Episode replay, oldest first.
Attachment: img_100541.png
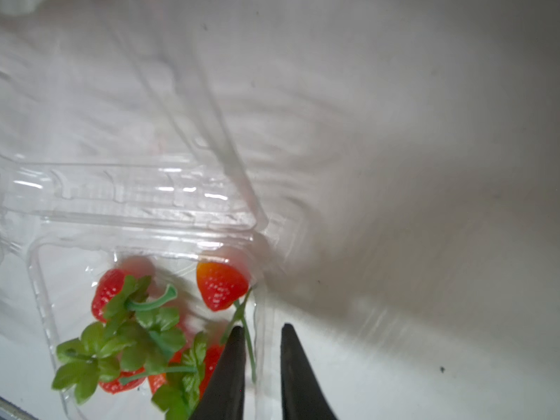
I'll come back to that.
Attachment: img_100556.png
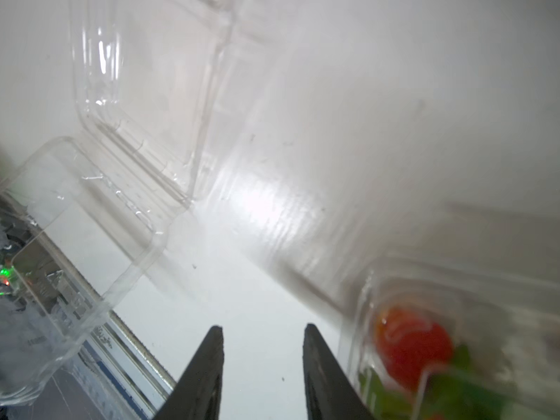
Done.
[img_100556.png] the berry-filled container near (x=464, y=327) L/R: right
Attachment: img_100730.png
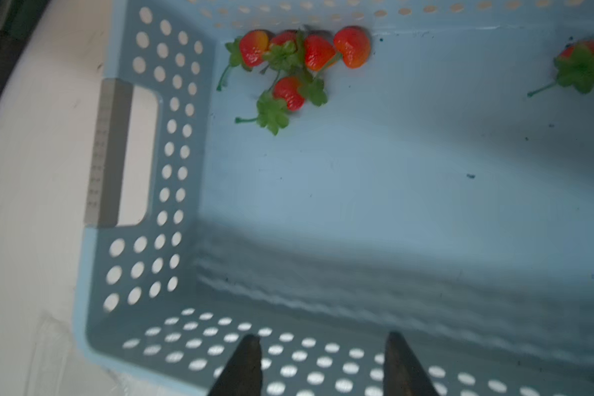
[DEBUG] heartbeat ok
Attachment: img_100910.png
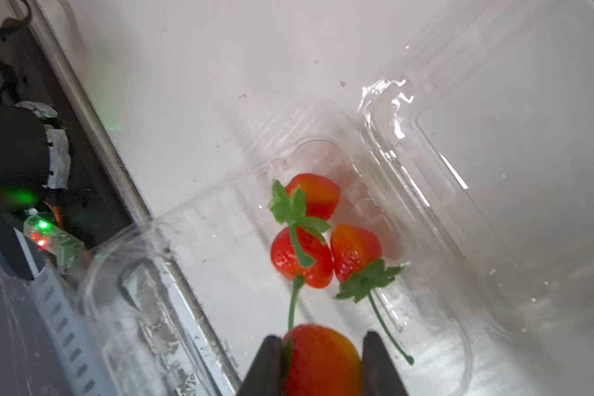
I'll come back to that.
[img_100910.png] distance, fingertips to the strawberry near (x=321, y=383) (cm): 1.4
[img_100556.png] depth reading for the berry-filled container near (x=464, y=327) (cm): 8.9
